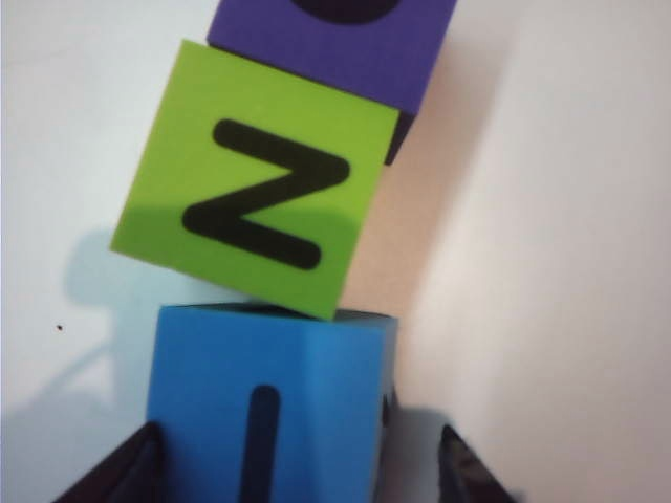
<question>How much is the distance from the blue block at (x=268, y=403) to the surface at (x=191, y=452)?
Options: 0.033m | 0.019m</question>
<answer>0.019m</answer>
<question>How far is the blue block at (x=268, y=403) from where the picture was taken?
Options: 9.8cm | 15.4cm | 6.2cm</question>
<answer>9.8cm</answer>
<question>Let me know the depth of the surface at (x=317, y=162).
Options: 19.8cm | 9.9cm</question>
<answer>9.9cm</answer>
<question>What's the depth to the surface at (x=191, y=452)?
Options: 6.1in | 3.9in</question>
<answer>3.9in</answer>
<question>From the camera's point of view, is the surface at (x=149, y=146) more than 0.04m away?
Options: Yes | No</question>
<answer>Yes</answer>
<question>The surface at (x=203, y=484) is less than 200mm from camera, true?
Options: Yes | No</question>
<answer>Yes</answer>
